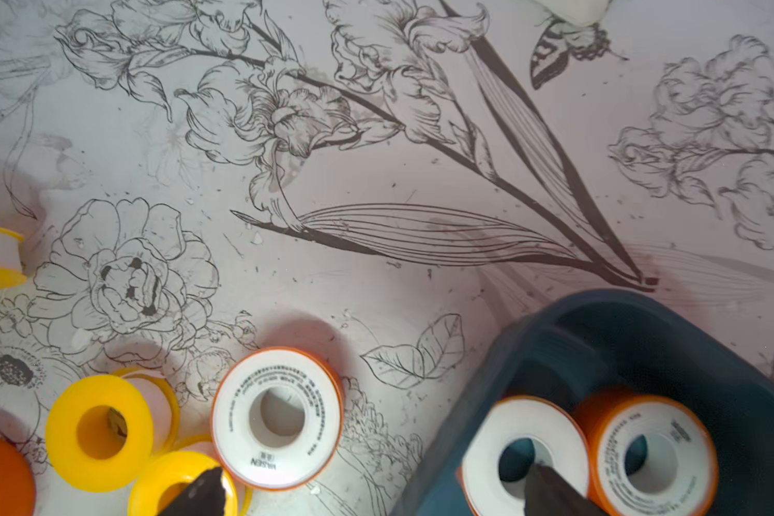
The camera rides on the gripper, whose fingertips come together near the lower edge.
(1) Operator check: the labelled roll at x=259, y=410 left or right of TCP?
Solution: left
(2) Measured only along the gripper's pointing direction, how far away from the fingertips is the labelled roll at x=259, y=410 (centimetres)? A rough figure will do.
Solution: around 9 cm
